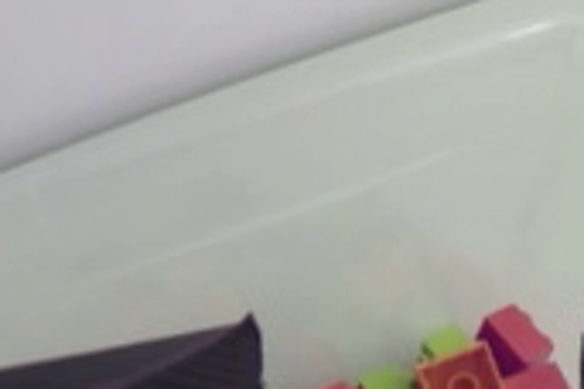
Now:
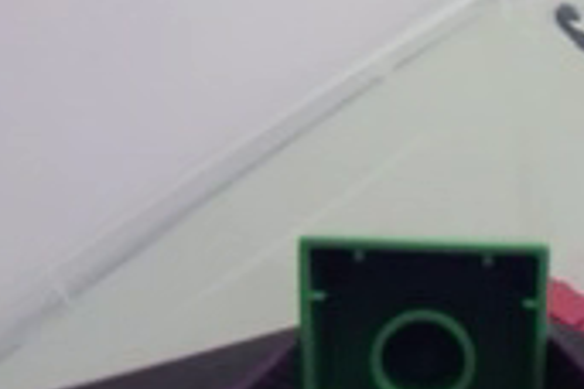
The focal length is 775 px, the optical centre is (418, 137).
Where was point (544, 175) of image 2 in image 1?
[549, 213]
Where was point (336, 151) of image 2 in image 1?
[365, 141]
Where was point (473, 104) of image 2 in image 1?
[510, 127]
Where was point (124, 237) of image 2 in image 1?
[121, 172]
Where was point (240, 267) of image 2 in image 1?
[230, 231]
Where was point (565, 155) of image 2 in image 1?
[579, 203]
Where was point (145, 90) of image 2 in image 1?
out of view
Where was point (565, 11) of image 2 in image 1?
out of view
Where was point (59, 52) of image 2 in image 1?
out of view
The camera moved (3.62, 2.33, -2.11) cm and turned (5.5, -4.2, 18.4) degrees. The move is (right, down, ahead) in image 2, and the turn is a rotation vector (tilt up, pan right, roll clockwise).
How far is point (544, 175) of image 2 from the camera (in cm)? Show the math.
In image 1: (549, 213)
Lens distortion: small
With the camera's turn undone = (549, 213) rotated by (-5.5, 4.2, -18.4) degrees = (639, 234)
Shift in x = 639 - 544 = 95 px
Pixels from centre = 639 - 418 = 221 px
Depth = (focal length · move right - pixels from centre · move ahead) / shift = (775 · 3.62 - 221 · (-2.11)) / 95 = (2805.5 - (-466.31)) / 95 = 3271.81 / 95 = 34.4 cm
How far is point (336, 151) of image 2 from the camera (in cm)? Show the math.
In image 1: (365, 141)
Lens distortion: small
With the camera's turn undone = (365, 141) rotated by (-5.5, 4.2, -18.4) degrees = (437, 222)
Shift in x = 437 - 336 = 101 px
Pixels from centre = 437 - 418 = 19 px
Depth = (focal length · move right - pixels from centre · move ahead) / shift = (775 · 3.62 - 19 · (-2.11)) / 101 = (2805.5 - (-40.09)) / 101 = 2845.59 / 101 = 28.2 cm
